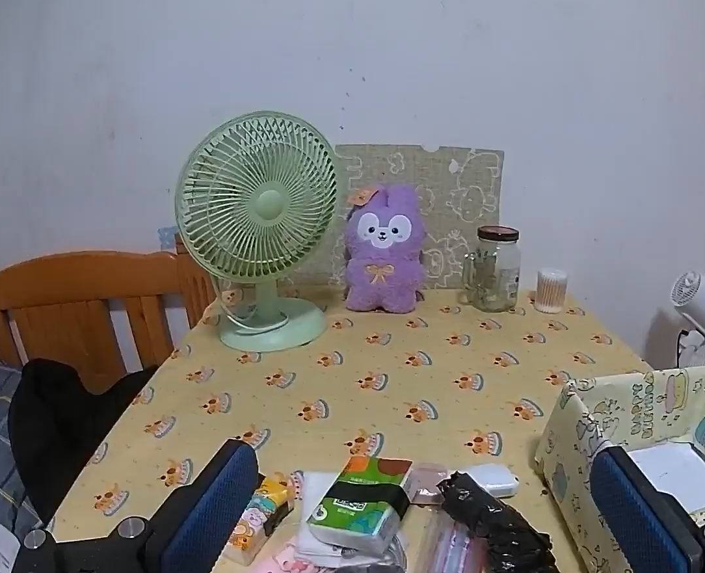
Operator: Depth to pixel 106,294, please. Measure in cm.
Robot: That's 78.8 centimeters.
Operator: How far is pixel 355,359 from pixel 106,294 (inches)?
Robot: About 24.7 inches.
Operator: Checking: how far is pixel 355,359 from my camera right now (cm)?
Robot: I'd estimate 53.3 centimeters.
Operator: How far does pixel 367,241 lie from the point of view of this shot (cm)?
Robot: 67.5 centimeters or so.
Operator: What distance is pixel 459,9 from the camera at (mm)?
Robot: It's 610 millimeters away.
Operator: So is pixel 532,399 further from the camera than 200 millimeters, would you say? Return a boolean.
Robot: True
